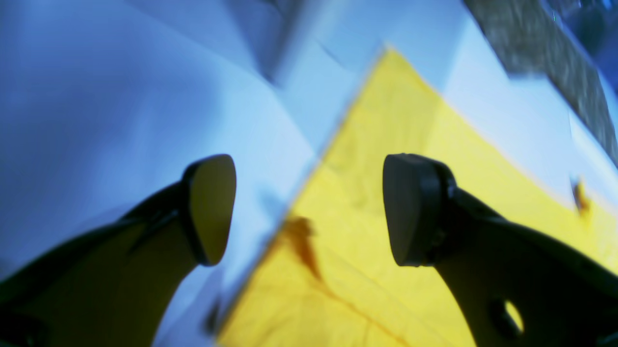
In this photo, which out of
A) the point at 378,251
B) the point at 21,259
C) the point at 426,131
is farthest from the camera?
the point at 426,131

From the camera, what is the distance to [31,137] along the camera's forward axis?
0.591ft

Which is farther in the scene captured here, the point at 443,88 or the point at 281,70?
the point at 443,88

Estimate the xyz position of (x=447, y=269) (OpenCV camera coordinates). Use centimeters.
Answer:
(4.0, 2.8, 7.8)

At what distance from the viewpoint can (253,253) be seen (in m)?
0.209

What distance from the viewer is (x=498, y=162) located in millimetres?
406

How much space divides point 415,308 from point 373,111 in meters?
0.228

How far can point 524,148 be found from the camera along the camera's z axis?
458mm

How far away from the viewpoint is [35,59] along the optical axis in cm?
20.1

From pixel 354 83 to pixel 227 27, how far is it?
0.541 ft

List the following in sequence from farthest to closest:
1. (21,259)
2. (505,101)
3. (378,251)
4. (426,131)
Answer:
(505,101)
(426,131)
(378,251)
(21,259)

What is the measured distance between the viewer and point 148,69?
236 mm

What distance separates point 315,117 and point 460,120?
0.257 m

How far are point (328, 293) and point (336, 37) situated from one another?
333 millimetres

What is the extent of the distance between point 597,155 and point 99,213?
2.917ft

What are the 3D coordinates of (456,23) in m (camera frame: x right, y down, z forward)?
(0.307, -0.331, 0.562)

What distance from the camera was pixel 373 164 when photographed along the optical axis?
0.979 ft

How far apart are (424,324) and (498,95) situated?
468 mm

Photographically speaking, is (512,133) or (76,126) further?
(512,133)

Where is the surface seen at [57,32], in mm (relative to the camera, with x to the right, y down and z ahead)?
(-216, -122, 216)

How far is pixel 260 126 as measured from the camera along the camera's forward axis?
26.1 cm

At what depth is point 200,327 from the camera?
0.176 meters

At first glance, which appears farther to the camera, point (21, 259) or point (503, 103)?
point (503, 103)
